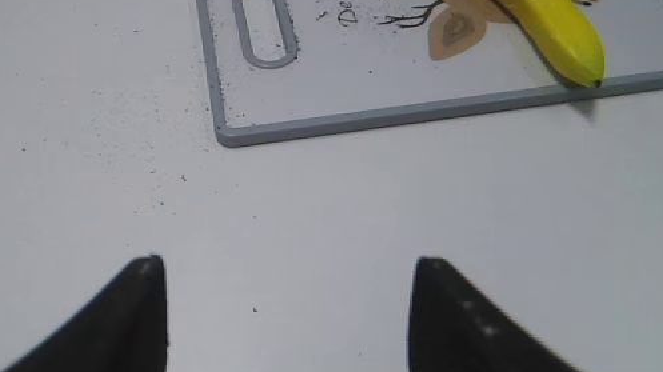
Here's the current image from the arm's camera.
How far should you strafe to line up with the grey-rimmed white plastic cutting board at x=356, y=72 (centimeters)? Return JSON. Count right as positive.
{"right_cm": 5.2}

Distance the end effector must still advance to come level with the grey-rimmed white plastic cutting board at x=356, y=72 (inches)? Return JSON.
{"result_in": 13.5}

